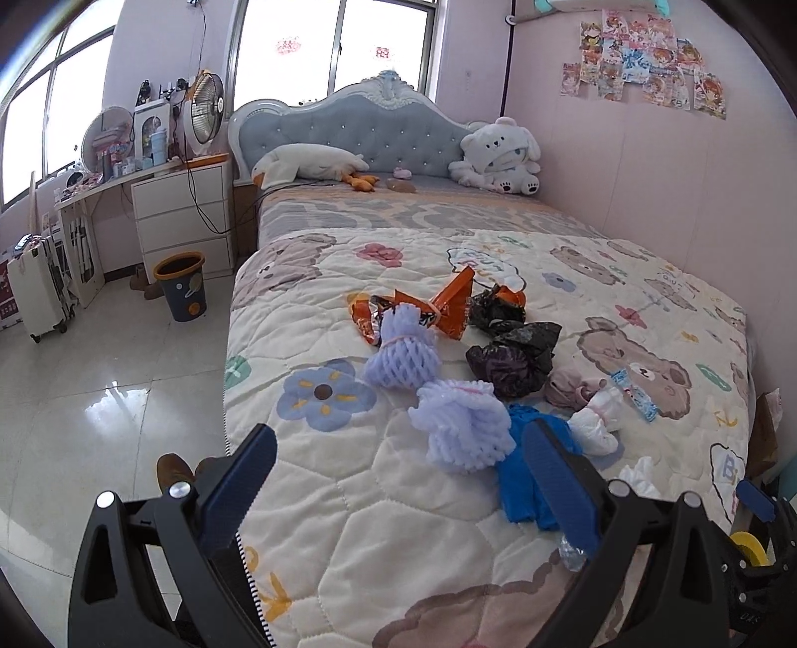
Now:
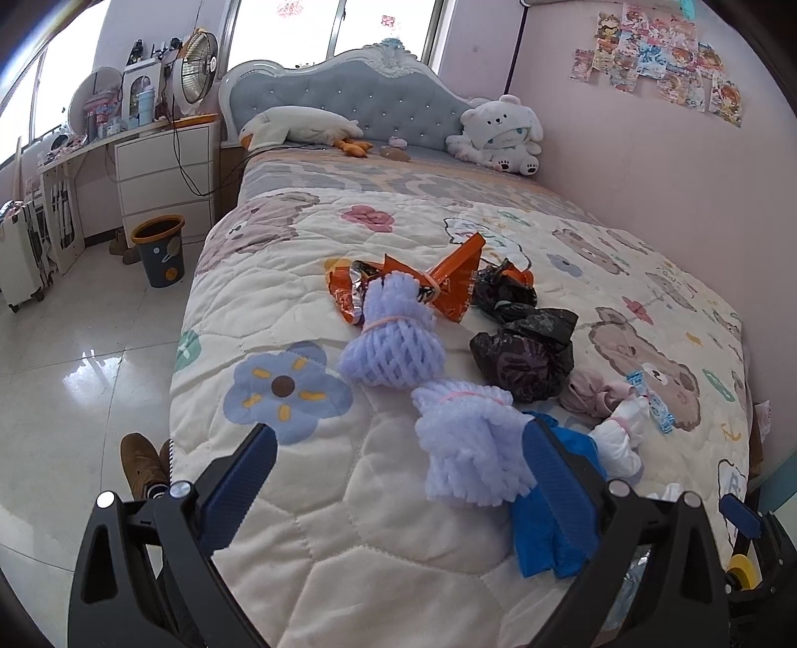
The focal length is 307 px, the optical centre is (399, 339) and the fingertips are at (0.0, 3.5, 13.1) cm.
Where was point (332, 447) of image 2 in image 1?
[362, 432]
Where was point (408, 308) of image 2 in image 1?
[411, 328]
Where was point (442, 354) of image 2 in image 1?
[437, 360]
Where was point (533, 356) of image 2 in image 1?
[514, 360]
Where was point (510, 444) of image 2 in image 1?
[488, 421]
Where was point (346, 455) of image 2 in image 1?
[373, 437]
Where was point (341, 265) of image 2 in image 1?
[361, 298]
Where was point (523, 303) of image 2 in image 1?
[512, 319]
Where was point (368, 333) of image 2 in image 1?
[384, 349]
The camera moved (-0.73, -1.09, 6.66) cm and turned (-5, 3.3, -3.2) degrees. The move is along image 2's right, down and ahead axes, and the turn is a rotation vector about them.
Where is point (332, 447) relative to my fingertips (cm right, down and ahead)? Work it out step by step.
Match in image 1: (362, 432)
Lens distortion: small
Corrected for the turn = (362, 432) rotated by (5, -3.3, 3.2) degrees = (341, 401)
Shift in y = 401 - 447 = -46 px
Pixels from centre = 401 - 339 = 62 px
Depth = (focal length * move down - pixels from centre * move ahead) / shift = (307 * (-1.09) - 62 * 6.66) / (-46) = (-334.63 - 412.92) / (-46) = -747.55 / (-46) = 16.3 cm
Right of the camera ≈ -3.7 cm
Down from the camera ≈ 6.1 cm
Offset = (right, down, depth) - fingertips = (-3.7, 6.1, 16.3) - (0.0, 3.5, 13.1) = (-3.7, 2.6, 3.2) cm
Between the fingers? no
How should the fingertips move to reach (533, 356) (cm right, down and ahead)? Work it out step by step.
Match in image 1: (514, 360)
Lens distortion: small
Corrected for the turn = (514, 360) rotated by (5, -3.3, 3.2) degrees = (493, 339)
Shift in x = 493 - 533 = -40 px
Pixels from centre = 493 - 399 = 94 px
Depth = (focal length * move right - pixels from centre * move ahead) / shift = (307 * (-0.73) - 94 * 6.66) / (-40) = (-224.11 - 626.04) / (-40) = -850.15 / (-40) = 21.3 cm
Right of the camera ≈ 9.9 cm
Down from the camera ≈ 1.2 cm
Offset = (right, down, depth) - fingertips = (9.9, 1.2, 21.3) - (0.0, 3.5, 13.1) = (9.9, -2.3, 8.2) cm
Between the fingers? no
